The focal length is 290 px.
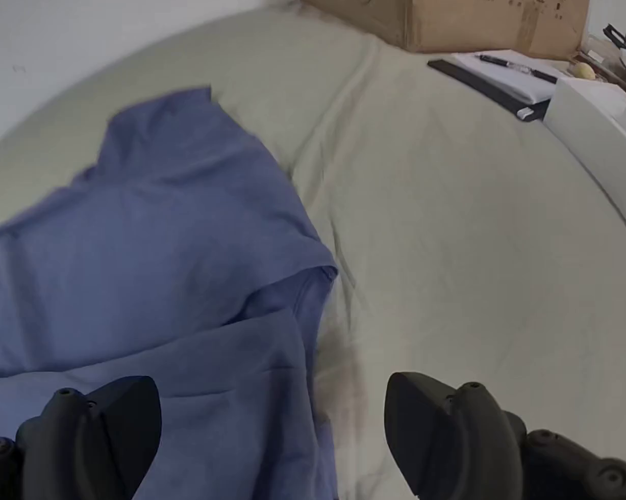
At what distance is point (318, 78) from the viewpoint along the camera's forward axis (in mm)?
321

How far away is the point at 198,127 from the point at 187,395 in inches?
9.81

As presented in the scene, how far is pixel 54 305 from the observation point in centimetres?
17.5

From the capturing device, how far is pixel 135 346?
17.5 cm

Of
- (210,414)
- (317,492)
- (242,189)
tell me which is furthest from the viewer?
(242,189)

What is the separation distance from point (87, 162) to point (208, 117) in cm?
18.6

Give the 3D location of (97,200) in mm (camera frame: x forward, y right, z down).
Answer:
(226, -207, -50)

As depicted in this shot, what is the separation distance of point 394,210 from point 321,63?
0.273 m

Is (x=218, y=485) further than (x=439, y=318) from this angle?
No

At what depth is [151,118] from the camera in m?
0.273

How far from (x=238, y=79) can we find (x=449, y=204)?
1.037 feet

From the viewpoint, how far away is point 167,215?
0.686ft

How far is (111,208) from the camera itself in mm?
219

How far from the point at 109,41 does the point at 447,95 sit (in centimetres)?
91.7

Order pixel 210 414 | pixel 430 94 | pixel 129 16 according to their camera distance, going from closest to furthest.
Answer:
1. pixel 210 414
2. pixel 430 94
3. pixel 129 16

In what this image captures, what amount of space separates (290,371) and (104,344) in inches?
5.86

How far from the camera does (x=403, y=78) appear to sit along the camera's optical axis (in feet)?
1.020

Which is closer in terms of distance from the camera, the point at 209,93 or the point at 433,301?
the point at 433,301

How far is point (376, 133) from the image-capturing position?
25.0 centimetres

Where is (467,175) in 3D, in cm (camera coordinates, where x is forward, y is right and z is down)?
(21.6, 12.9, -6.1)

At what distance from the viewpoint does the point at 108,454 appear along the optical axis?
0.194ft

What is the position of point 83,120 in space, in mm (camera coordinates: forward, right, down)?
(383, -410, -246)

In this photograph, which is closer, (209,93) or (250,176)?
(250,176)
